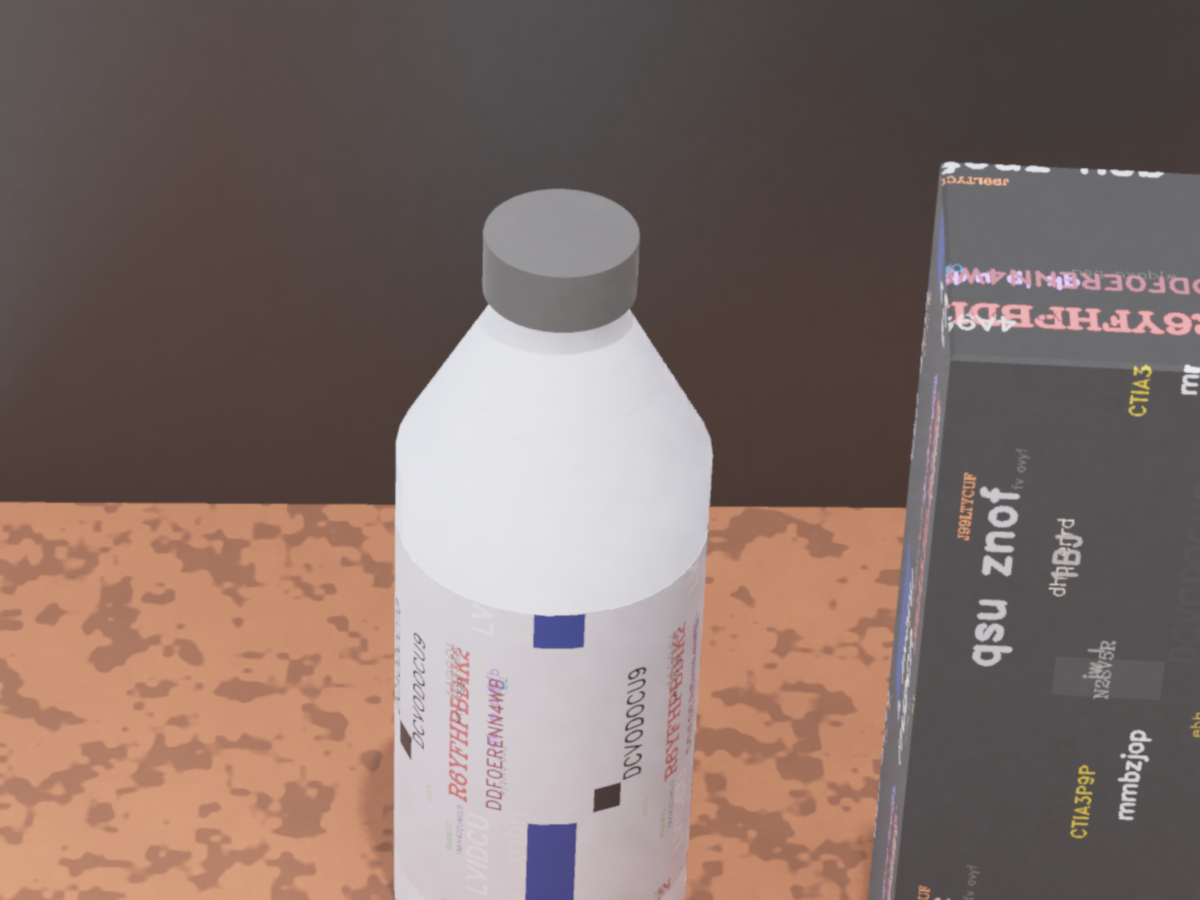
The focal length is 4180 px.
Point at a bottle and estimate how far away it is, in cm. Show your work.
Location: (549, 582)
Opposite edges: (395, 544), (706, 545)
Apparent size = √((706 − 395)² + (545 − 544)²) = 311 px
True size ≈ 6.2 cm
Distance = focal length × true size / apparent size = 4180 × 6.2 / 311 = 83.3 cm
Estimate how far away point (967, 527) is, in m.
0.74
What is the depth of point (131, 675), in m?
0.96
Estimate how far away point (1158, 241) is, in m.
0.74
